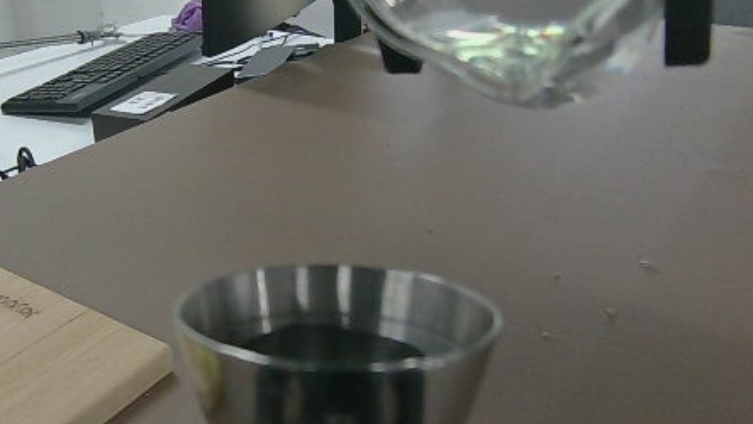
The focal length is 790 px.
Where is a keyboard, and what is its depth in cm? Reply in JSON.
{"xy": [80, 90], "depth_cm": 116.7}
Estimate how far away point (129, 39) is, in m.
1.539
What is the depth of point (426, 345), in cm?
13.0
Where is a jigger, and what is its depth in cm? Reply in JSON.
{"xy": [336, 375], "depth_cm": 10.0}
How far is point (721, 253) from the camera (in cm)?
52.8
